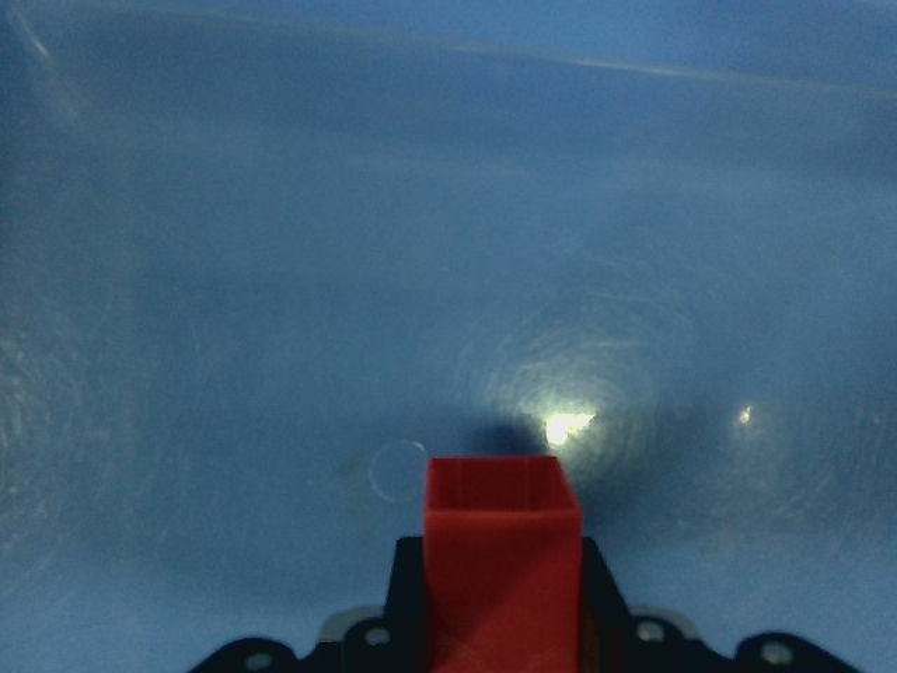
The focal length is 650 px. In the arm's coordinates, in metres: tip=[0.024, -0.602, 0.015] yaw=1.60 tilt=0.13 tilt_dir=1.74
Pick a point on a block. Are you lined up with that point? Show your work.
Block: at (501, 554)
Where the gripper would land: (502, 572)
Offset right in the image ≈ -0.006 m
Offset up in the image ≈ 0.016 m
Image right, in the arm's axes = (cos(yaw), sin(yaw)) = (cos(1.60), sin(1.60)) = (-0.029, 1.000)
Image up, in the arm's axes = (-sin(yaw), cos(yaw)) = (-1.000, -0.029)
Move = offset right × image right + offset up × image up = -0.006 × (-0.029, 1.000) + 0.016 × (-1.000, -0.029) = (-0.016, -0.006) m
Goal = tip + move = (0.024, -0.602) + (-0.016, -0.006) = (0.008, -0.608) m
Distance to move = √((-0.016)² + (-0.006)²) = 0.017 m
Lined up (within 0.02 m)? 0.017 < 0.02, so yes
